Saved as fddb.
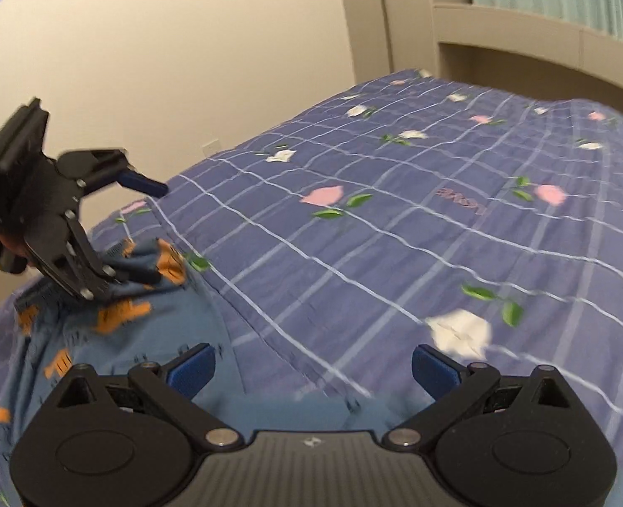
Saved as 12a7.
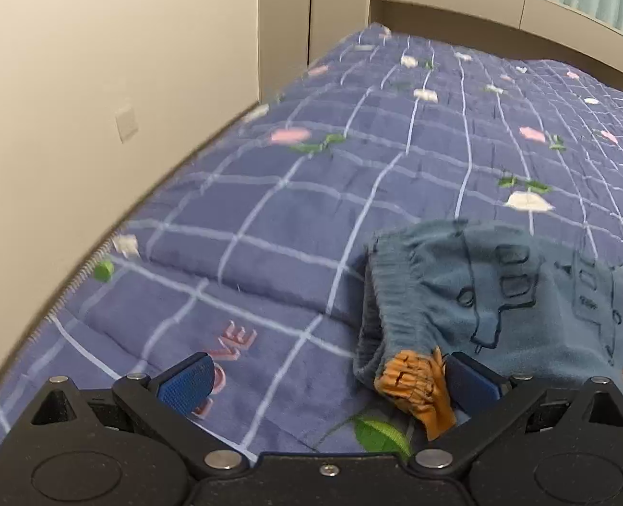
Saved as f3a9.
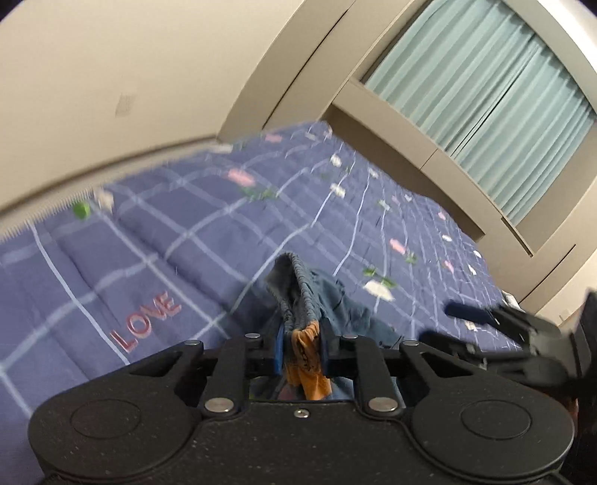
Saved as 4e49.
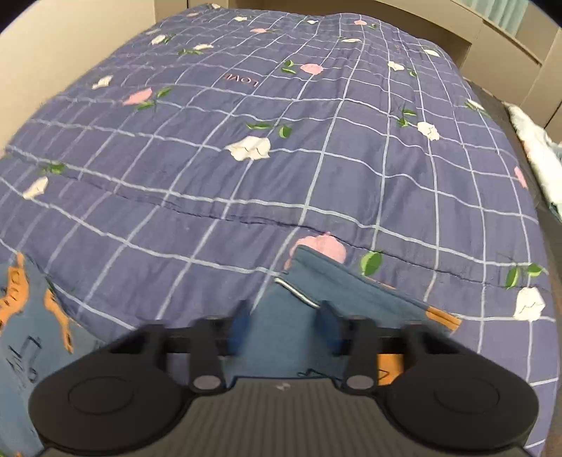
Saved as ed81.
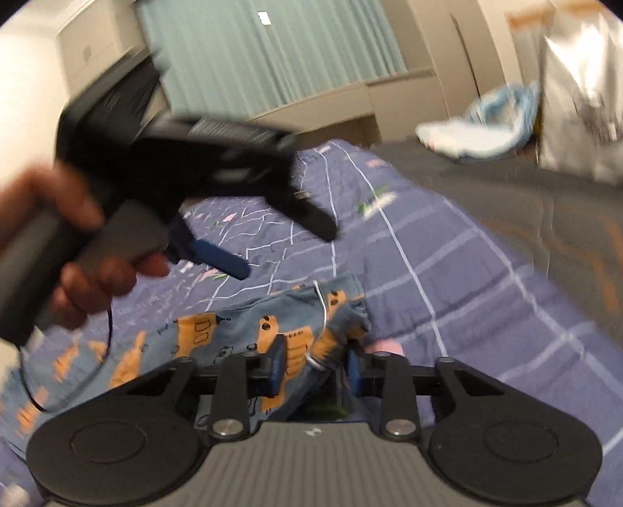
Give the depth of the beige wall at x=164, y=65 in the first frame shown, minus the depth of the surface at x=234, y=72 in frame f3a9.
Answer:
-36.5 centimeters
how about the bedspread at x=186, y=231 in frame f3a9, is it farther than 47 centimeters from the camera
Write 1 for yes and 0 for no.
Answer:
0
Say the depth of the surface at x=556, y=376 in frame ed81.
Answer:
9.6 centimeters
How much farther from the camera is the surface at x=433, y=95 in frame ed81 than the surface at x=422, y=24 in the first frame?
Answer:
38.3 centimeters
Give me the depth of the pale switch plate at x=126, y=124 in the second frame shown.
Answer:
99.9 centimeters
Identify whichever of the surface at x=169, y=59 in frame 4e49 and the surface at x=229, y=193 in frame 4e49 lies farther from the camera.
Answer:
the surface at x=169, y=59 in frame 4e49
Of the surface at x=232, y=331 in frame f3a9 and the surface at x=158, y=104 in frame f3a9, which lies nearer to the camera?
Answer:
the surface at x=232, y=331 in frame f3a9
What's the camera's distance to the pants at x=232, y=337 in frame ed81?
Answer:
23.0 centimeters
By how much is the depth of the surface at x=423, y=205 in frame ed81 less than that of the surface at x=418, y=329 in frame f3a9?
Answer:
5.6 centimeters
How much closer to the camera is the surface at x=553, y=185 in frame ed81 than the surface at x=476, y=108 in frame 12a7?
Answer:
11.3 centimeters
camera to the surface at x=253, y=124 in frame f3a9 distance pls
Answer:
169.2 centimeters
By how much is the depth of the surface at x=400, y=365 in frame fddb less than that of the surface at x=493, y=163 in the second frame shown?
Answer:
14.6 centimeters
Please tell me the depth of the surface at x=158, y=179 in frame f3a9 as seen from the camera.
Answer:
26.2 centimeters
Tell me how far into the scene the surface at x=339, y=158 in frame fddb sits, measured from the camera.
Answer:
45.3 centimeters
